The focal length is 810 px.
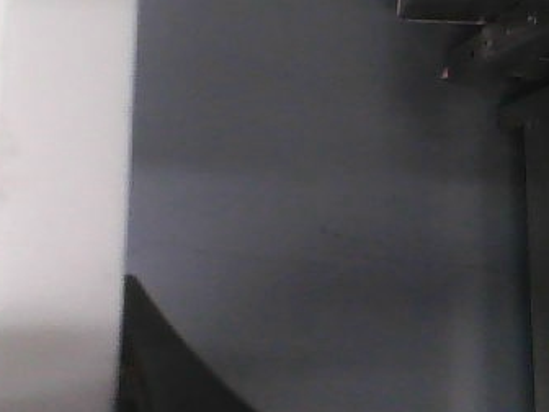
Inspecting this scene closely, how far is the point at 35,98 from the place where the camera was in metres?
0.084

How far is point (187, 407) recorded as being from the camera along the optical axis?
7.9 centimetres

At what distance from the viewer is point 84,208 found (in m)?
0.086

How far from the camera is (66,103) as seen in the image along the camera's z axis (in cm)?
8.5

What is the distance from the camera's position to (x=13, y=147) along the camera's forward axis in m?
0.083

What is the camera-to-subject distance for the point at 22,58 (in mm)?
84

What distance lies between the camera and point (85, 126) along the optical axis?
86 mm
